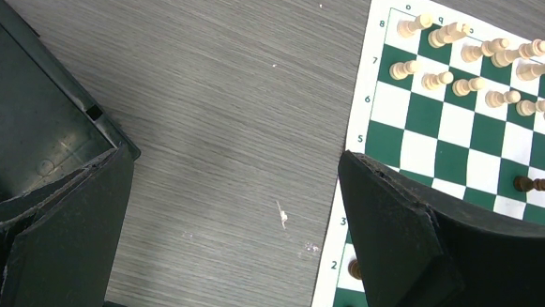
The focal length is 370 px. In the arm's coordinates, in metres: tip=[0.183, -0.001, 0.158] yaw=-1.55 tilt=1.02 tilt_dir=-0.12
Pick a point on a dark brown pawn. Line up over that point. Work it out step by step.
Dark brown pawn: pixel (522, 183)
Where the gripper would land: (197, 162)
Error right in the image ≈ 0.311 m
Error up in the image ≈ -0.020 m
Image right, in the arm's axes = (cos(yaw), sin(yaw)) = (cos(-1.55), sin(-1.55)) = (0.021, -1.000)
Image up, in the arm's axes = (-sin(yaw), cos(yaw)) = (1.000, 0.021)
Move = error right × image right + error up × image up = 0.311 × (0.021, -1.000) + (-0.020) × (1.000, 0.021) = (-0.013, -0.311) m
Target = tip + move = (0.183, -0.001) + (-0.013, -0.311) = (0.170, -0.312) m
Distance to move = √((-0.013)² + (-0.311)²) = 0.311 m
Lined up already (within 0.02 m)? 0.311 ≥ 0.02, so no
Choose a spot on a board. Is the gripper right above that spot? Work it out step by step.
Board: pixel (464, 146)
Where the gripper would land: (197, 162)
Error right in the image ≈ 0.253 m
Error up in the image ≈ 0.015 m
Image right, in the arm's axes = (cos(yaw), sin(yaw)) = (cos(-1.55), sin(-1.55)) = (0.021, -1.000)
Image up, in the arm's axes = (-sin(yaw), cos(yaw)) = (1.000, 0.021)
Move = error right × image right + error up × image up = 0.253 × (0.021, -1.000) + 0.015 × (1.000, 0.021) = (0.020, -0.253) m
Target = tip + move = (0.183, -0.001) + (0.020, -0.253) = (0.203, -0.254) m
Distance to move = √(0.020² + (-0.253)²) = 0.254 m
Lined up (within 0.02 m)? 0.254 ≥ 0.02, so no
